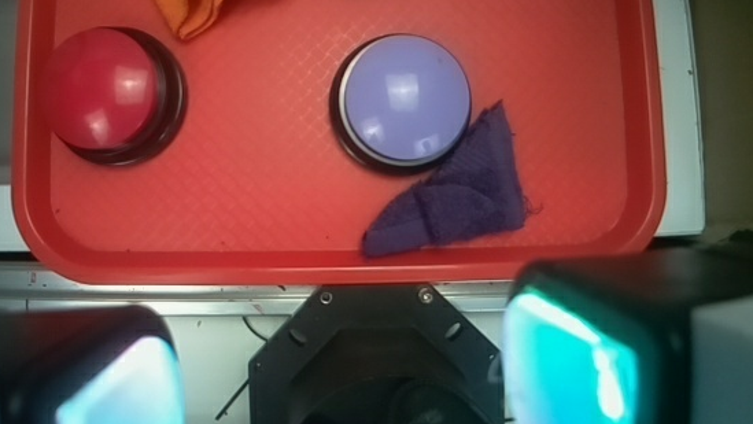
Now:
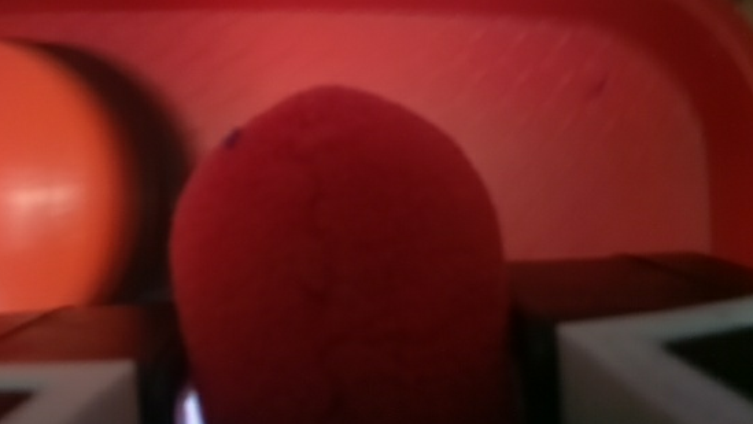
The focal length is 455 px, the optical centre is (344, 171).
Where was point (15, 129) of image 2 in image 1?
out of view
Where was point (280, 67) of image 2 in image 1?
out of view
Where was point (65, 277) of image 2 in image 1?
out of view
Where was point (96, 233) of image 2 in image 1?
out of view
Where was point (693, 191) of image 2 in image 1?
out of view
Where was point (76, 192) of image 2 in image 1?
out of view
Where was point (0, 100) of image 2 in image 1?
out of view
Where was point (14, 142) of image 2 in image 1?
out of view
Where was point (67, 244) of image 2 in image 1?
out of view
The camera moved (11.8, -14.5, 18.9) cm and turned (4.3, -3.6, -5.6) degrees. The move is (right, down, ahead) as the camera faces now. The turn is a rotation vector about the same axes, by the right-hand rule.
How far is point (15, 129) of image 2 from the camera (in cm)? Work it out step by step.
In image 1: out of view, so can't triangulate
Depth: about 9.9 cm
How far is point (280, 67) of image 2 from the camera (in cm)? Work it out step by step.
In image 1: out of view, so can't triangulate
Depth: about 13.5 cm
